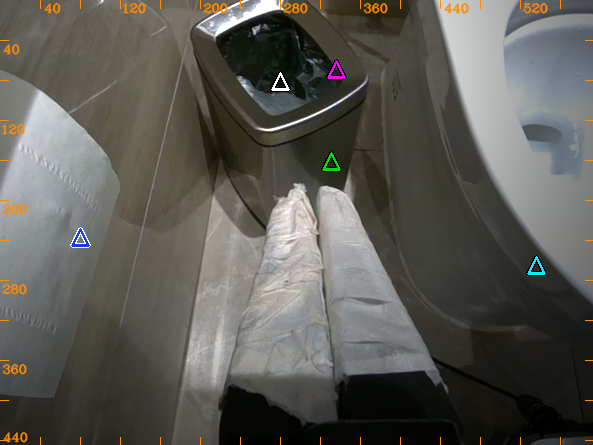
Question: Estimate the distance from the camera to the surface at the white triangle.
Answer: 26.0 in, roughly.

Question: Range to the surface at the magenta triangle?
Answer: About 22.3 in.

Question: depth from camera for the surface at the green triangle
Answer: Roughly 25.4 in.

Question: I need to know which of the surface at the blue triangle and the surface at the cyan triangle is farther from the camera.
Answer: The surface at the cyan triangle, I'd say.

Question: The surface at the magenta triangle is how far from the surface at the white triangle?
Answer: Looks like 4.7 in.

